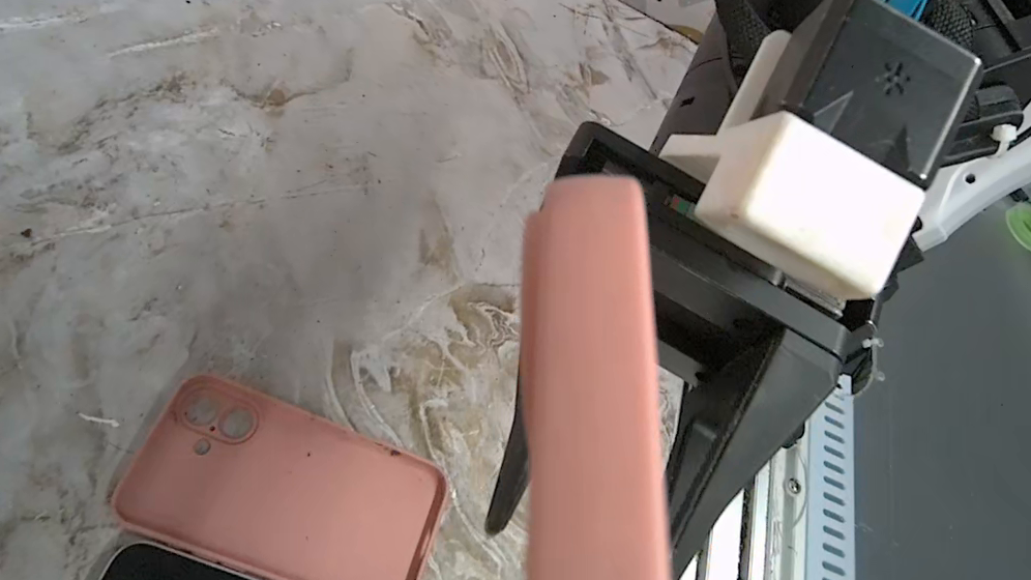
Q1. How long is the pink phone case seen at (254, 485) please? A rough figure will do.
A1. 15 centimeters.

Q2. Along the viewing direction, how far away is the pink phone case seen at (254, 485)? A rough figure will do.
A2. 36 centimeters.

